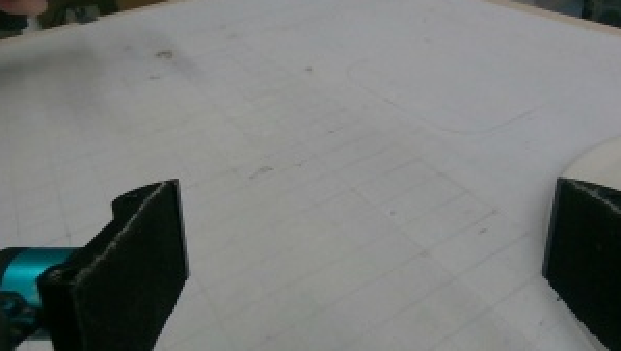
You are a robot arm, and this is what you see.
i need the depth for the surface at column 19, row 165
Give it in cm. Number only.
30.2
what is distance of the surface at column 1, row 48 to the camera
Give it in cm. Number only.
50.4
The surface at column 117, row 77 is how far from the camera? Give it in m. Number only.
0.407
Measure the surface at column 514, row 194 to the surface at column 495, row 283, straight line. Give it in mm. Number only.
64
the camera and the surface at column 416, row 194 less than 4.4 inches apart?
No
